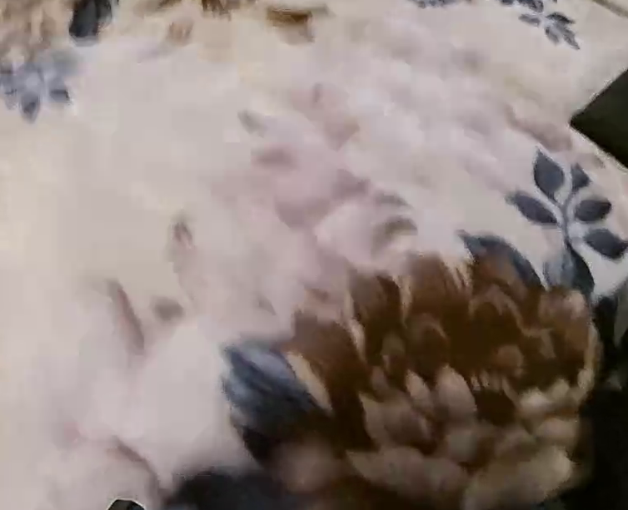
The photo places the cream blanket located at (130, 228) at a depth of 7.6 inches.
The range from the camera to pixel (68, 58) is 9.7 inches.
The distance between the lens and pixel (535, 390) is 7.0 inches.
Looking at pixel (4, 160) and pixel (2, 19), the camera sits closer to pixel (4, 160).
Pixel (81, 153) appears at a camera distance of 8.3 inches.
